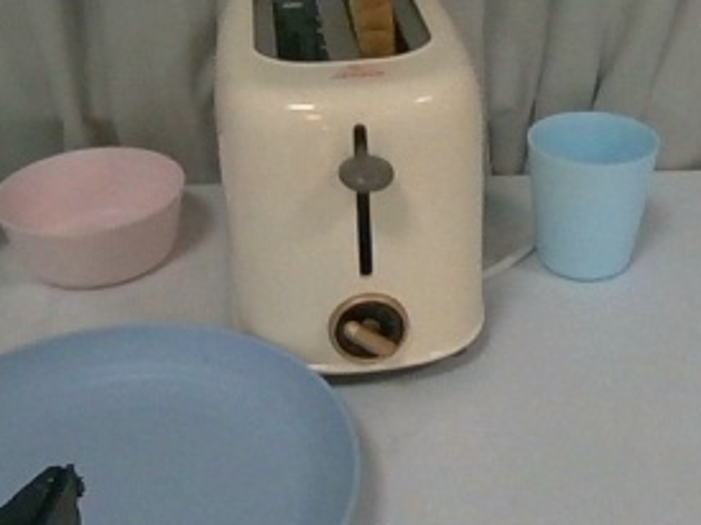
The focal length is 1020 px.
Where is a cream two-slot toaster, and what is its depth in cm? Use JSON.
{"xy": [350, 154], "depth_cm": 46.3}
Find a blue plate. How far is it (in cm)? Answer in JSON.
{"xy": [212, 449], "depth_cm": 48.2}
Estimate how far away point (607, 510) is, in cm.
45.3
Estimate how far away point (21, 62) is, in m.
0.663
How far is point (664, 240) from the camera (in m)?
0.654
